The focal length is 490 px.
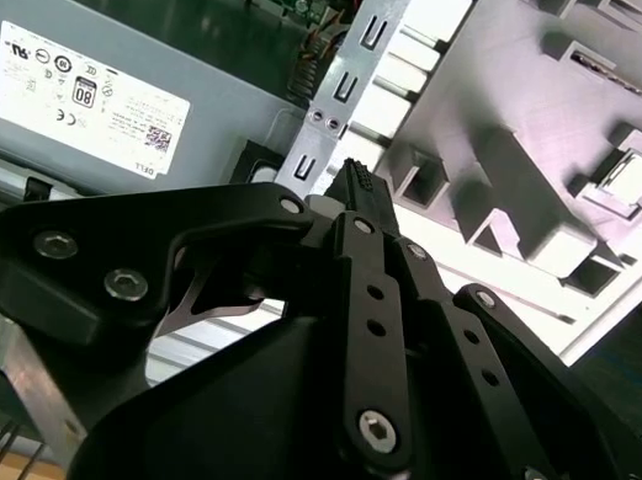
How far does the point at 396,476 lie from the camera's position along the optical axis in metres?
0.062

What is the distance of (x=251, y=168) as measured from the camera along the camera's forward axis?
20.6cm

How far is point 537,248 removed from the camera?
252 mm

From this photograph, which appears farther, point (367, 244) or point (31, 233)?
point (367, 244)

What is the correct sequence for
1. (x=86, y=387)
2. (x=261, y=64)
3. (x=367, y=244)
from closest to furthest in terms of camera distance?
1. (x=86, y=387)
2. (x=367, y=244)
3. (x=261, y=64)

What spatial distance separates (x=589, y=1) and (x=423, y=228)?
7.94 inches

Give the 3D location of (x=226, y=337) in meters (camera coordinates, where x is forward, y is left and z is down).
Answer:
(0.468, 0.090, 0.093)

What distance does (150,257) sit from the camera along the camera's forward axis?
0.084 metres

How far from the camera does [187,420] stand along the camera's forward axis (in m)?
0.064

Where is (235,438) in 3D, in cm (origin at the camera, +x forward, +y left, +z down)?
(6.5, 1.1, 2.6)

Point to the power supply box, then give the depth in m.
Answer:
[90,80], 0.198 m

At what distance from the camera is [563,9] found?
27.7 centimetres

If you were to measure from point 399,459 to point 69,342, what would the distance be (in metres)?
0.051

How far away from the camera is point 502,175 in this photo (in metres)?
0.329

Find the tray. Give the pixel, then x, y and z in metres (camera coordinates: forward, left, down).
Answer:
(545, 105), at (0.348, -0.163, -0.098)

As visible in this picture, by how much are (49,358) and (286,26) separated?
0.285 m

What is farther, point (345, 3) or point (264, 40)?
point (264, 40)

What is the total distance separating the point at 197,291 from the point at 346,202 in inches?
2.23

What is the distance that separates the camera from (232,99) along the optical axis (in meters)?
0.200
